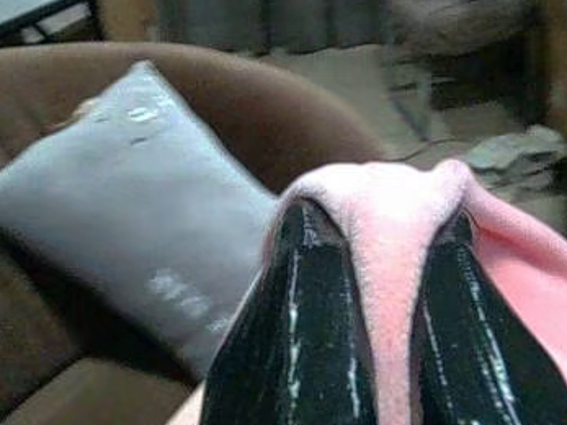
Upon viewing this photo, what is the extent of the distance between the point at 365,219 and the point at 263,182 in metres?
0.787

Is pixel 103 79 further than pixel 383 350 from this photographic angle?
Yes

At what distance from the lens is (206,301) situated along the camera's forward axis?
0.684 metres

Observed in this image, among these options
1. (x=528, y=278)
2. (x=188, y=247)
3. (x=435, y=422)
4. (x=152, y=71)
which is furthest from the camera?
(x=152, y=71)

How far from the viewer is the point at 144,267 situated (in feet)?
2.281

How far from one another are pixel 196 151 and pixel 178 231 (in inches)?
4.26

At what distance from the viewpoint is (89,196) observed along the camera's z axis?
0.712m

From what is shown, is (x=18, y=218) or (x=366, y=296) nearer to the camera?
(x=366, y=296)

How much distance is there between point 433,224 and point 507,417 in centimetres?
2.6

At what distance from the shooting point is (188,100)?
880 millimetres

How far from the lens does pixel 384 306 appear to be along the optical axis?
0.241 feet

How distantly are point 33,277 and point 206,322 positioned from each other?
231 millimetres

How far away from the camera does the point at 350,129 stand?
86.5 cm

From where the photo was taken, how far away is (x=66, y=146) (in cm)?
74.4

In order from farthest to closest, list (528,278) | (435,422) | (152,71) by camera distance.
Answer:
(152,71), (528,278), (435,422)

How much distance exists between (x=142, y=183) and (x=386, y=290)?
0.667 m

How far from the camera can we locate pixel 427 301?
0.230ft

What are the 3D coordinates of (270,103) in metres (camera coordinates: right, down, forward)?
(-0.019, -0.143, 0.870)

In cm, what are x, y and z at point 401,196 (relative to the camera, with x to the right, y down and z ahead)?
(1.5, -0.2, 8.6)

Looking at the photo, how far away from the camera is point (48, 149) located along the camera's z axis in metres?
0.746

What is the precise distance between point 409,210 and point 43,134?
0.818 metres

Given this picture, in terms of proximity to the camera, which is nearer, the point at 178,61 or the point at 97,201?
the point at 97,201

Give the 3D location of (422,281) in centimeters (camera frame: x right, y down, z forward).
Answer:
(1.5, 0.7, 7.3)
